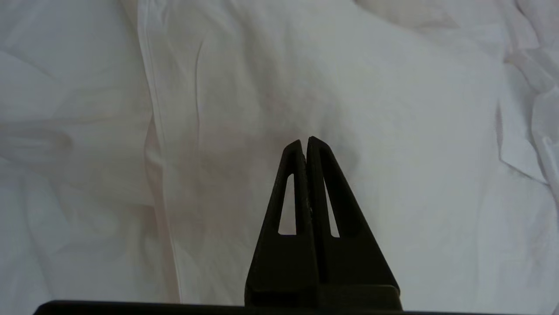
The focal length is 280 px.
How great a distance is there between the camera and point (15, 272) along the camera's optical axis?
0.672 feet

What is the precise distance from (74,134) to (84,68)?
60mm

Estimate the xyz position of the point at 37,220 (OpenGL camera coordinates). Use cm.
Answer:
(-18.5, -4.6, -21.4)

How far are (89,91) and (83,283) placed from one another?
5.92 inches

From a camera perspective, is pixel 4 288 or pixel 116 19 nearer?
pixel 4 288

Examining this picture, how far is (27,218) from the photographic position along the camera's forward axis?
212mm

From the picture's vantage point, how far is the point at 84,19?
0.806 ft

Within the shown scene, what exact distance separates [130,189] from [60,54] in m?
0.12

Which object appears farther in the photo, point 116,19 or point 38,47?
point 116,19

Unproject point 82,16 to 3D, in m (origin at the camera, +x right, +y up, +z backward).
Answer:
(-0.174, 0.127, -0.246)

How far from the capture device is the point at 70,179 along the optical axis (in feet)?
0.70

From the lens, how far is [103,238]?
22.4 centimetres

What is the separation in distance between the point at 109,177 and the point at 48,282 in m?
0.09

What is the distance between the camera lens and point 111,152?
21.8 centimetres

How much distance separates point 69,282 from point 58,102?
137 mm

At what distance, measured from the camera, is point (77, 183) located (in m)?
0.22

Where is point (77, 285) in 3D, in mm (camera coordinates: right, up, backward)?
(-154, -95, -213)

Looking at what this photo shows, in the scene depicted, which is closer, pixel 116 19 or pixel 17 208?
pixel 17 208

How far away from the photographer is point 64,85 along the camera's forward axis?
8.70 inches

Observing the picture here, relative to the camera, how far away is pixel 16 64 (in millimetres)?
213

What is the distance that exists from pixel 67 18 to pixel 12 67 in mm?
62
